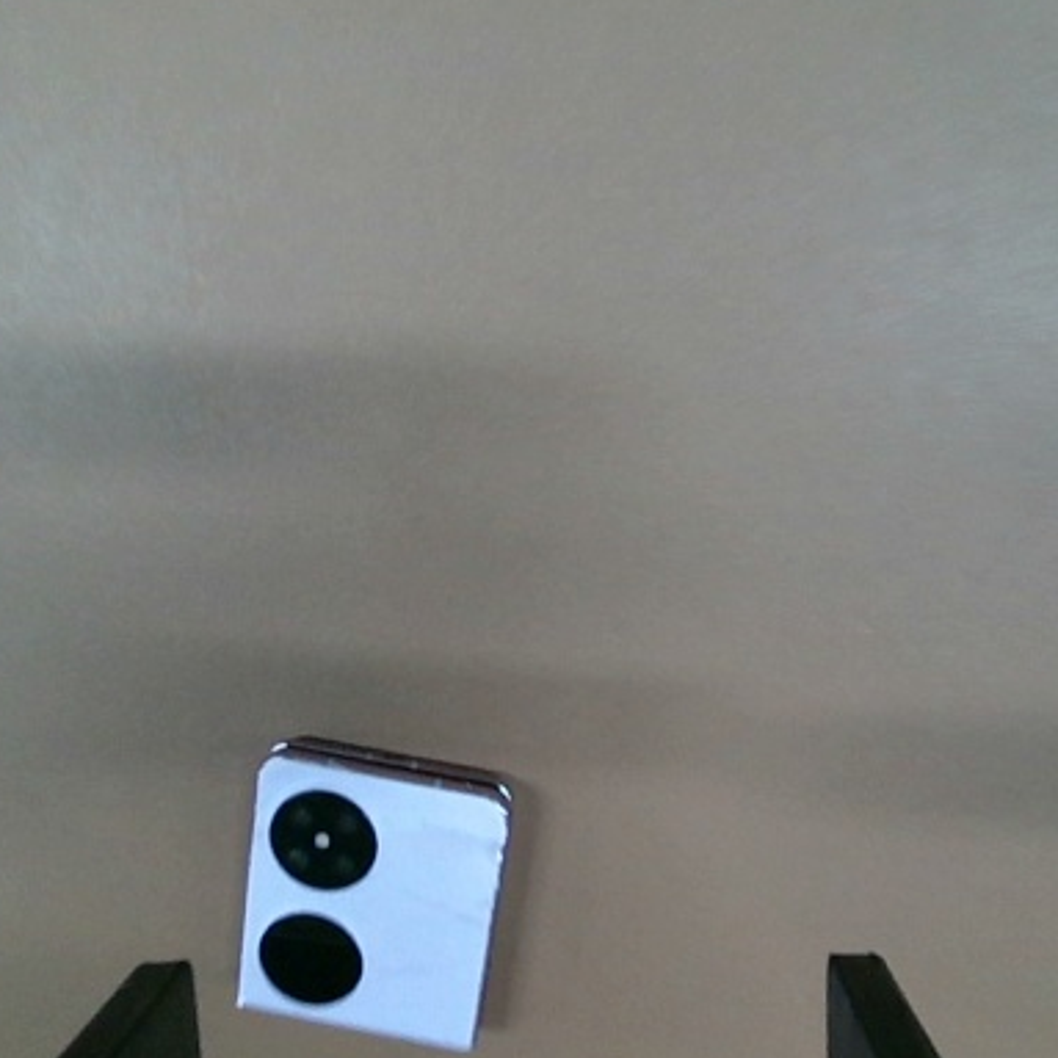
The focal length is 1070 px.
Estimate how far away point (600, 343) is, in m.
0.281
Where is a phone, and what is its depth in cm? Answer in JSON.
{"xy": [382, 893], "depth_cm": 30.4}
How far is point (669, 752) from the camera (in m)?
0.305
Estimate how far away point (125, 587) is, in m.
0.310
